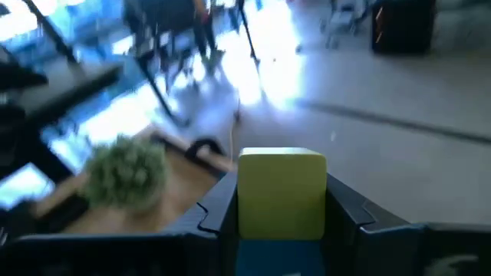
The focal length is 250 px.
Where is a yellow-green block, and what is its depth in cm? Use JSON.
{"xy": [281, 172], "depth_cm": 8.3}
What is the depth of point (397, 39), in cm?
246.1
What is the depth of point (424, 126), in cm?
167.1
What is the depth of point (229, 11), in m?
3.387
